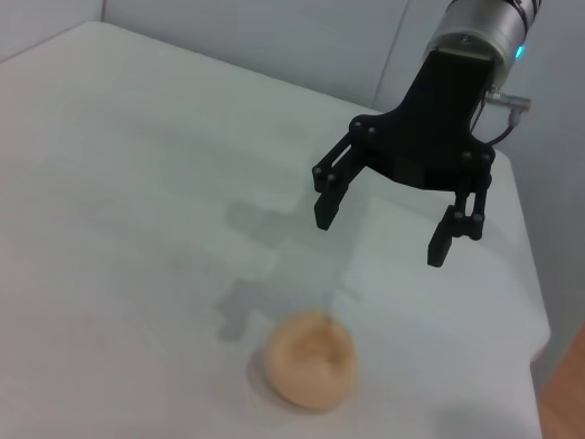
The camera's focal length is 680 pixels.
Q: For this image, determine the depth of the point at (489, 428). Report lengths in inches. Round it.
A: ~19 inches.
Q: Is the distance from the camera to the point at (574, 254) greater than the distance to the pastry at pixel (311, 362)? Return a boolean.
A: True
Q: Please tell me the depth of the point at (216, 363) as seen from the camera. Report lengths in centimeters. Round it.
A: ~45 centimeters.
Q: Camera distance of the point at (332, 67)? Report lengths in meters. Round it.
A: ~0.95 meters.
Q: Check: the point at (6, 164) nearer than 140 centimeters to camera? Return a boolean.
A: True
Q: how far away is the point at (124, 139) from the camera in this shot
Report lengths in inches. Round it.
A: ~26 inches.
